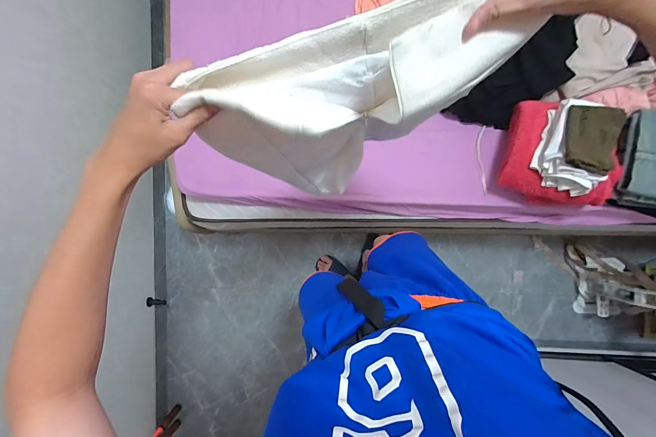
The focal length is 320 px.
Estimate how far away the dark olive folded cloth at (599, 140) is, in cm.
70.9
